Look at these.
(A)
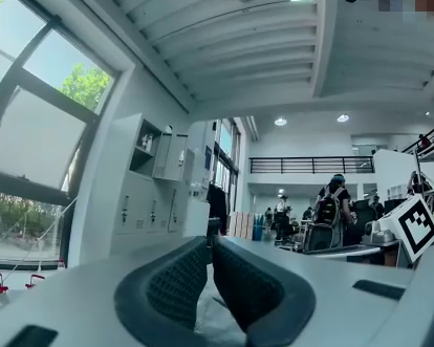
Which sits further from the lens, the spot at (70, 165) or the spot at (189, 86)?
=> spot at (189, 86)
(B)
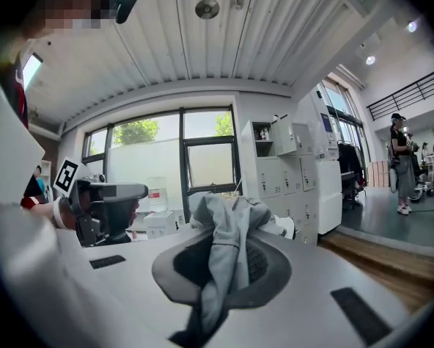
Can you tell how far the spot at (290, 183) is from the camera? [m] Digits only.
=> 1.21
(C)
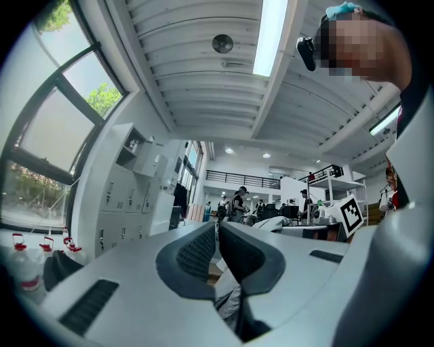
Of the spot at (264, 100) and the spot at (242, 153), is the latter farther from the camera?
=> Yes
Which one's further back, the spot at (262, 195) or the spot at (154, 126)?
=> spot at (262, 195)
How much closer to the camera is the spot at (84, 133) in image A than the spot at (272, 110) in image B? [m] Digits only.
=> 0.46
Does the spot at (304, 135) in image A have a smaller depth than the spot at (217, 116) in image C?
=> No
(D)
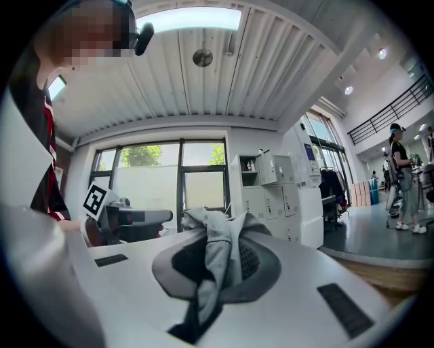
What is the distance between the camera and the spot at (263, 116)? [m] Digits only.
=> 2.17
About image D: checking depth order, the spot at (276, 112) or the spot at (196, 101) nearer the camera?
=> spot at (196, 101)
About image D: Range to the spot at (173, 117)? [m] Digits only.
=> 1.92
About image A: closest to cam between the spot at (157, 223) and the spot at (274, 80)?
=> spot at (157, 223)
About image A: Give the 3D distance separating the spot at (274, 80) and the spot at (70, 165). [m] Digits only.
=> 2.85
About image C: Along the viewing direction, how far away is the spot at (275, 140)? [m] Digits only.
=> 2.38
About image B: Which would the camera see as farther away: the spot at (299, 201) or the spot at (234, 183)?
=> spot at (234, 183)
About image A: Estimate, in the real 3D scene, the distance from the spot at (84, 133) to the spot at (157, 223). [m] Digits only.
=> 1.25
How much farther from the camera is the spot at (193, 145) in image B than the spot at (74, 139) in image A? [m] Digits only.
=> 0.72
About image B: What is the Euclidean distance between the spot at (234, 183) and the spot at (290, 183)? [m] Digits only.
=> 1.03
